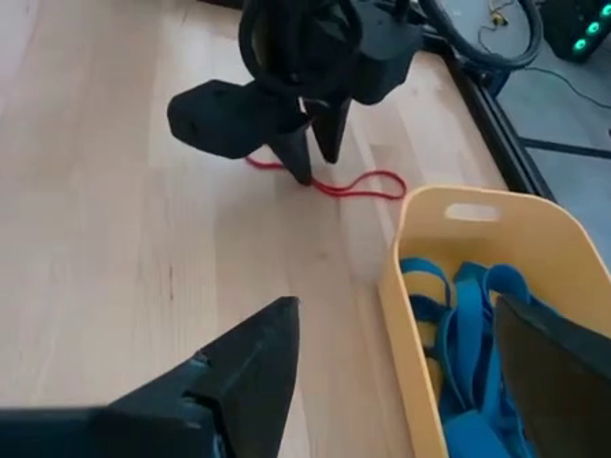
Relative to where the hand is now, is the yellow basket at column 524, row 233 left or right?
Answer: I'm going with right.
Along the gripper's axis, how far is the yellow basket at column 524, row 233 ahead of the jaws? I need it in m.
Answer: About 0.213m along the axis.
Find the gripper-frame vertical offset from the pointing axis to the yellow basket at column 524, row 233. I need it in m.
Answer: Shift 0.052m down.
